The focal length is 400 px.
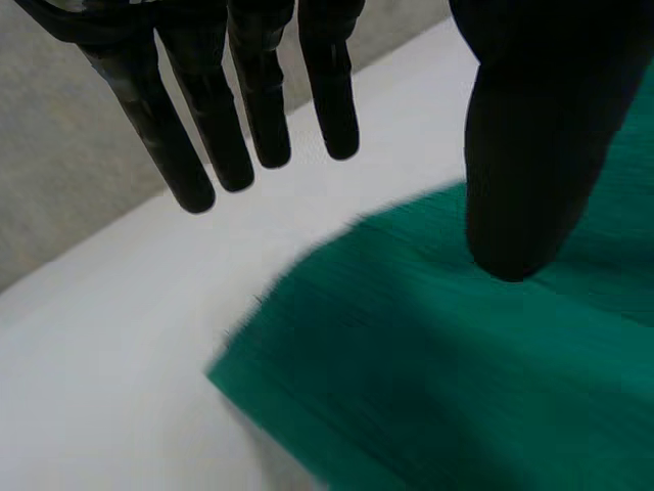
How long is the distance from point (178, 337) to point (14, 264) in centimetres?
43.8

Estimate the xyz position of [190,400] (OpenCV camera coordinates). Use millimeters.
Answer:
(-80, 88, 233)

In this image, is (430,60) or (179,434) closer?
(179,434)

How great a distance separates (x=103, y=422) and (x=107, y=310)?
14.5cm

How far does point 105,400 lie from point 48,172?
41.8 centimetres

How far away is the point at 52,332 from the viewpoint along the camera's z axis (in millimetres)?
382

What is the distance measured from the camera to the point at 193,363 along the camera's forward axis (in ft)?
0.848

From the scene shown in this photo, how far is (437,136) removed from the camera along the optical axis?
357 mm

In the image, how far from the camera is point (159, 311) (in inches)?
12.85

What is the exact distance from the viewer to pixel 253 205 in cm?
41.6

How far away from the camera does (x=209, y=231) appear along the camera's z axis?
0.409 meters

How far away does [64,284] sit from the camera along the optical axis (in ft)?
1.559

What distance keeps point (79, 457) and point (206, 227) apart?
0.240m

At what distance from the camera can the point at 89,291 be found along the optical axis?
1.399 feet

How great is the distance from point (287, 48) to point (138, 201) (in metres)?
0.329

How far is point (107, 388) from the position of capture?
27.6 cm

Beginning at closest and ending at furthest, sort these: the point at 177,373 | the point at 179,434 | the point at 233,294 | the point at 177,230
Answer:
the point at 179,434
the point at 177,373
the point at 233,294
the point at 177,230

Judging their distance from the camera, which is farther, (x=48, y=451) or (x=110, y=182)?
(x=110, y=182)

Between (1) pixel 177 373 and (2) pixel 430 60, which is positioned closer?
(1) pixel 177 373

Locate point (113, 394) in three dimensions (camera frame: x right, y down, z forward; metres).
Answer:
(-0.144, 0.098, 0.267)

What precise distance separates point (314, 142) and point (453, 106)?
0.168 m

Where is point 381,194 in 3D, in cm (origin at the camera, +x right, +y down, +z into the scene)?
(4.3, -4.3, 32.1)

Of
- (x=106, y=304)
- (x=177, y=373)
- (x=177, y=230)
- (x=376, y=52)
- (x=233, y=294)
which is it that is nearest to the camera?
(x=177, y=373)
